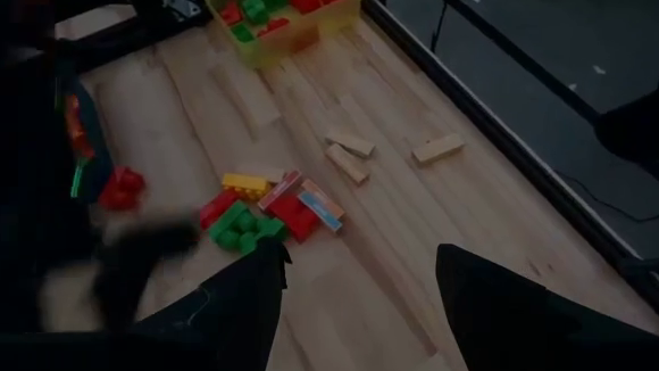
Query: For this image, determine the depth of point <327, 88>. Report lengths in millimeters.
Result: approximately 644 mm
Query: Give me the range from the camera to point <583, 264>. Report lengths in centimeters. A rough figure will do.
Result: approximately 47 cm
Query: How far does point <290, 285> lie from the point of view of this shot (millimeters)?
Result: approximately 483 mm
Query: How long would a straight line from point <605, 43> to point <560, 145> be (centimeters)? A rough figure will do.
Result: approximately 69 cm
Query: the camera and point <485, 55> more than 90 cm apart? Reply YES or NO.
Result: YES
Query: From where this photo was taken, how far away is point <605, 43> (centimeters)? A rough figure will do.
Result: approximately 180 cm
